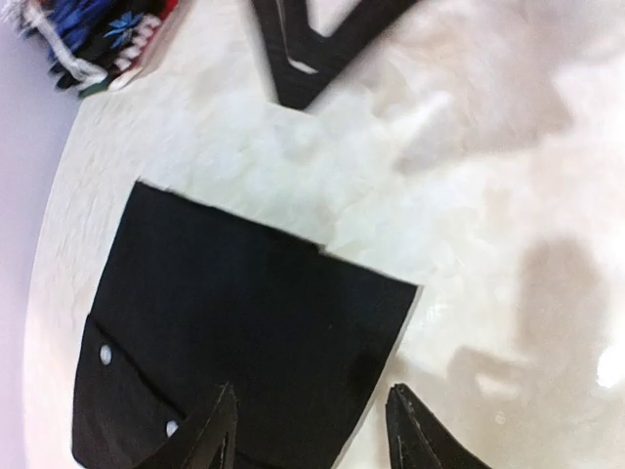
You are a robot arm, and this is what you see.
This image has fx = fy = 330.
Is the button seen at (104, 351) inside a full-height crop that spans from the image's left edge to the gripper?
1. yes
2. no
Answer:
1. yes
The button seen at (104, 351) would vanish from the frame earliest under a pan in which direction, left or right?
1. right
2. left
Answer:
1. right
If you stood behind the camera looking the way it points, which hand would be on the side of the black garment seen at (213, 298): right or left?
1. right
2. left
Answer:
2. left
Suppose a sheet of paper hides the photo's left half. Would most of the black garment seen at (213, 298) be hidden?
1. no
2. yes
Answer:
2. yes
